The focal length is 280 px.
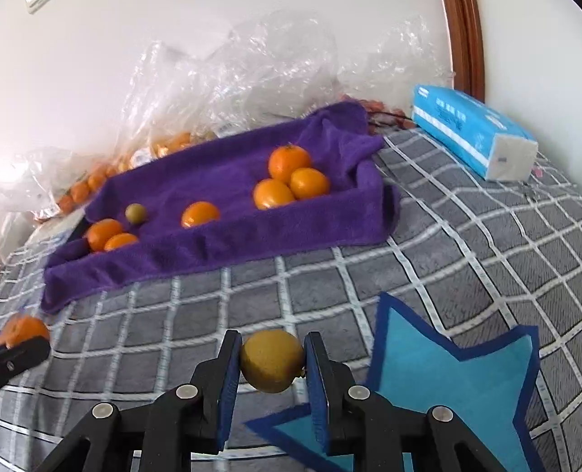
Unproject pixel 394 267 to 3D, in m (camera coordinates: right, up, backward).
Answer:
(0.070, -0.020, -0.178)

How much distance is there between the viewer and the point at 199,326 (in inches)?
6.71

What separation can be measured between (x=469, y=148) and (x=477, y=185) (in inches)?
1.89

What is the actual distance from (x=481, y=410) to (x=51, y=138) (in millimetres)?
784

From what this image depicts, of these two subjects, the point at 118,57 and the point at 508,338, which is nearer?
the point at 508,338

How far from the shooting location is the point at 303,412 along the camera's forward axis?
113mm

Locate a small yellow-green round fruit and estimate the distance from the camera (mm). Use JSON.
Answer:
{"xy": [272, 361], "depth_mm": 97}

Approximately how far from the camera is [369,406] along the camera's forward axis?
0.064 meters

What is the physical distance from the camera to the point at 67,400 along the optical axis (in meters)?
0.125

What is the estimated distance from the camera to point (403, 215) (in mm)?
210

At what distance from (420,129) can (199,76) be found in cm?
34.8

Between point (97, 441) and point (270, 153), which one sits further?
point (270, 153)

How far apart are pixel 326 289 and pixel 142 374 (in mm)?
133

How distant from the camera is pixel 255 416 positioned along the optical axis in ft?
0.377

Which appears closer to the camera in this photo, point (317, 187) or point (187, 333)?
point (187, 333)

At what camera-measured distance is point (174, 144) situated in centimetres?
40.9

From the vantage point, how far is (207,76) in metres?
0.394

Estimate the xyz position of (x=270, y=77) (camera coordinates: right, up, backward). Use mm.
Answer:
(-25, 219, -339)
